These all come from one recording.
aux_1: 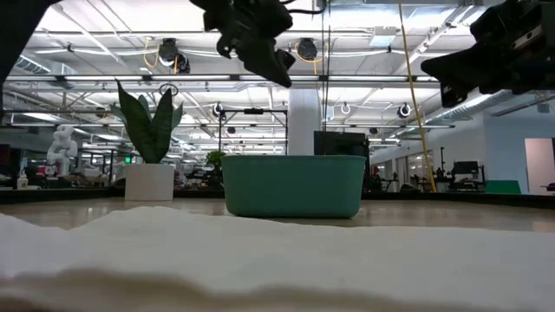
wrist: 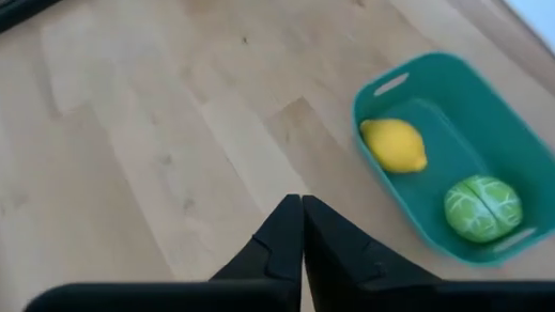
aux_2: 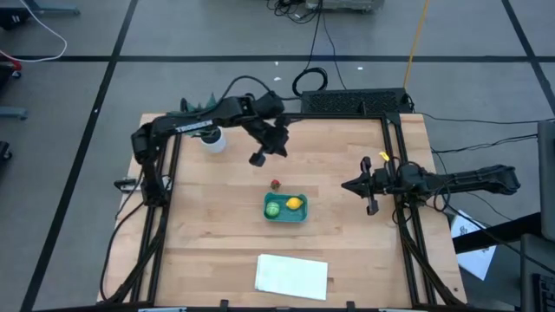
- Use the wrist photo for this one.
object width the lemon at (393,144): 4.3 cm.
